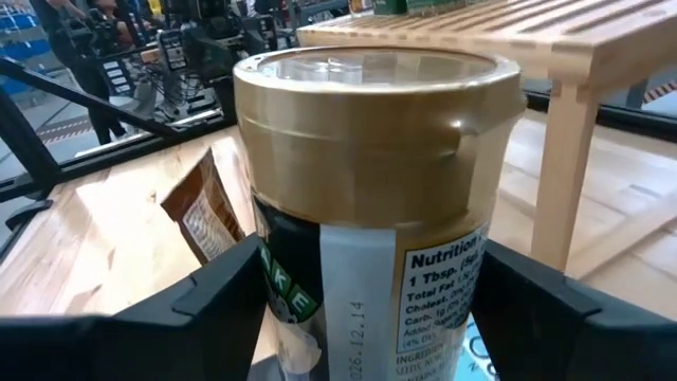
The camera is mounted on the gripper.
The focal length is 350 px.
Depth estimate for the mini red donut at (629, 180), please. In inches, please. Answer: not in frame
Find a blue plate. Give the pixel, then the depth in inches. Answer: not visible
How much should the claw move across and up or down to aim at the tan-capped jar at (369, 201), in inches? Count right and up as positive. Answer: -0.2, +1.3
